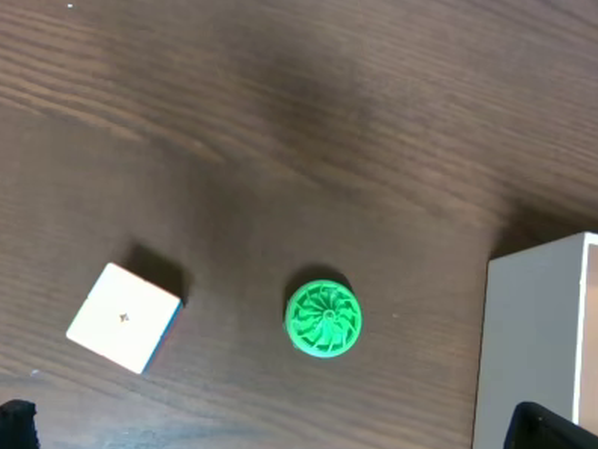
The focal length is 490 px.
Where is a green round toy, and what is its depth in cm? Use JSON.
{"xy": [323, 313], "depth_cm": 32.9}
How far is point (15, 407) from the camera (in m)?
0.090
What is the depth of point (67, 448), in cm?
31.9
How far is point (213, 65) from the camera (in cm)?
38.3
